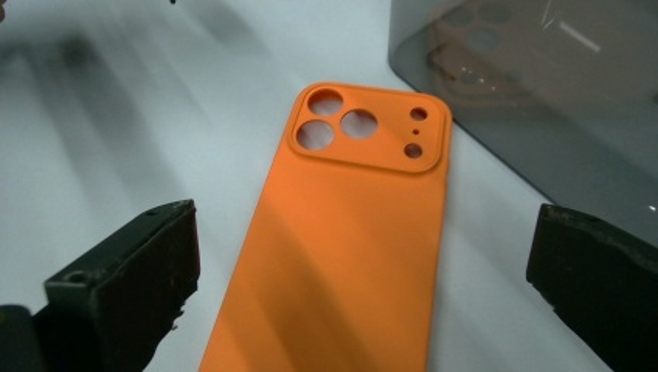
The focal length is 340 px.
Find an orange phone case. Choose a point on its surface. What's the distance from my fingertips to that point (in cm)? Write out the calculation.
Where the fingertips would meet: pixel (355, 205), depth ≈ 11.2 cm
Orange phone case: pixel (325, 310), depth ≈ 11.8 cm
Forward = object depth − fingertip depth = 11.8 − 11.2 = 0.6 cm
Right of the fingertips ≈ -1.0 cm
Down from the fingertips ≈ 3.7 cm
Straight-line distance = √(forward² + right² + down²) = √(0.6² + (-1.0)² + 3.7²) = 3.9 cm
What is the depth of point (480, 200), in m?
0.143
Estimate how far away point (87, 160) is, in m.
0.172
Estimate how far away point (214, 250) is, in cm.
14.4
